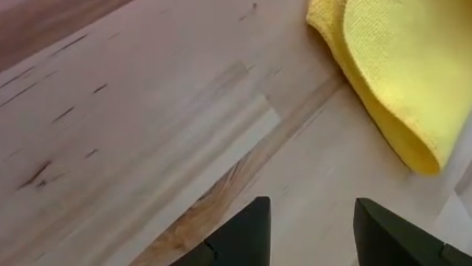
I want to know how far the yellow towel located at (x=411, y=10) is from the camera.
approx. 0.248m

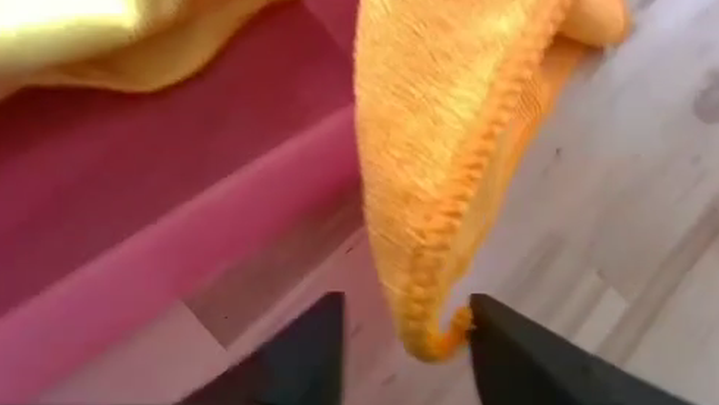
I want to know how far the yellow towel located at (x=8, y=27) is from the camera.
approx. 0.122m

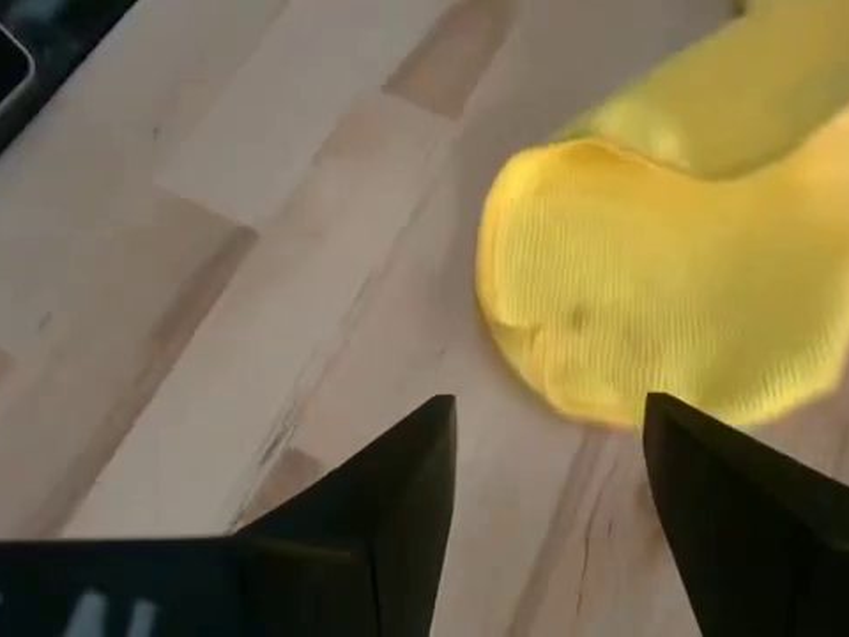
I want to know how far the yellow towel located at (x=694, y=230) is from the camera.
approx. 0.200m

